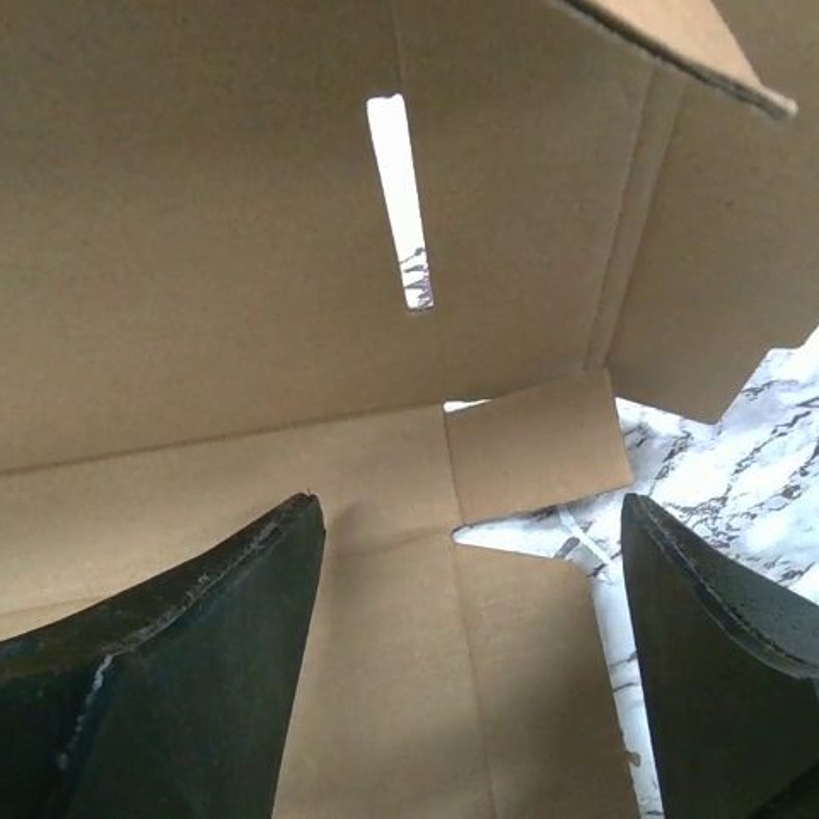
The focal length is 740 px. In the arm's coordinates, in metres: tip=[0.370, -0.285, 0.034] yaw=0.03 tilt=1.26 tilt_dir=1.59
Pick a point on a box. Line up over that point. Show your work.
Box: at (108, 348)
Where the gripper would land: (468, 525)
Error right in the picture ≈ -0.059 m
Error up in the picture ≈ 0.016 m
Picture right, in the arm's axes = (cos(yaw), sin(yaw)) = (cos(0.03), sin(0.03)) = (1.000, 0.030)
Picture up, in the arm's axes = (-sin(yaw), cos(yaw)) = (-0.030, 1.000)
Move = error right × picture right + error up × picture up = -0.059 × (1.000, 0.030) + 0.016 × (-0.030, 1.000) = (-0.059, 0.014) m
Target = tip + move = (0.370, -0.285) + (-0.059, 0.014) = (0.311, -0.271) m
Distance to move = √((-0.059)² + 0.014²) = 0.061 m
Already lined up (within 0.02 m)? 0.061 ≥ 0.02, so no
